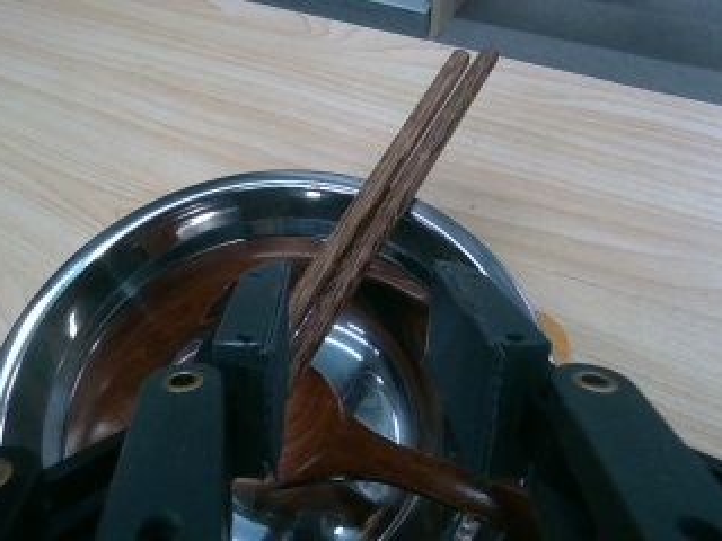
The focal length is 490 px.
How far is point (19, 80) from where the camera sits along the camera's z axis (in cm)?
27.4

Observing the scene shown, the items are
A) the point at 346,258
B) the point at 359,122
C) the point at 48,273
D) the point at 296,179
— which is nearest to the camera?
the point at 346,258

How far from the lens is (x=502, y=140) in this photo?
238mm

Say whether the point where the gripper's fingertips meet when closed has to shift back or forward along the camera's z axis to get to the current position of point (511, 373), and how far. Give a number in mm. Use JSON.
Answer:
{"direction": "back", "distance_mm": 39}

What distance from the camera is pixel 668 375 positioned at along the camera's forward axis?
0.17m

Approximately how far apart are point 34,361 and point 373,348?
0.314 feet

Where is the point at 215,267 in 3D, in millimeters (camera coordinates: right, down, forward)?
(-47, -1, 154)

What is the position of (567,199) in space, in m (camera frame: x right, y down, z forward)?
(0.087, -0.030, 0.216)

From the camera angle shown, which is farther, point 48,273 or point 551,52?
point 551,52

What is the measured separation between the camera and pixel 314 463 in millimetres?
108

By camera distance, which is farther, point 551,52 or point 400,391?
point 551,52

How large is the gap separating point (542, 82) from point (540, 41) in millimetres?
1282

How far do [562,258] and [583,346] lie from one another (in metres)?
0.04

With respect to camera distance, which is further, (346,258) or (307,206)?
(307,206)

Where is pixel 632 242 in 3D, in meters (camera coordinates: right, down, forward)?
(0.106, -0.011, 0.202)

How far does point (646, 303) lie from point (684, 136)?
10.3 cm

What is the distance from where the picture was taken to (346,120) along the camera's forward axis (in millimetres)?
248

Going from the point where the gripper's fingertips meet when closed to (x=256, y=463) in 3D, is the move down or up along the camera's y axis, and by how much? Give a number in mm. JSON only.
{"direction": "down", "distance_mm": 23}

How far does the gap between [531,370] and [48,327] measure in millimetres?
118

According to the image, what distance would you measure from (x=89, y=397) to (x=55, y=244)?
0.11 meters

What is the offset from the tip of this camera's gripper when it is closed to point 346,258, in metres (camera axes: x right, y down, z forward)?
(-0.002, -0.009, -0.003)

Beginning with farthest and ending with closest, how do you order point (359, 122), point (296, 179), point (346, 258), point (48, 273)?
1. point (359, 122)
2. point (48, 273)
3. point (296, 179)
4. point (346, 258)

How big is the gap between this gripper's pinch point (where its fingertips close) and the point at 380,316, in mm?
44

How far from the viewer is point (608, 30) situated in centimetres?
139.4

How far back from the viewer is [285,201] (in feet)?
0.50

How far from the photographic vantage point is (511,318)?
8.0 cm

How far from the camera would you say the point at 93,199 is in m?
0.22
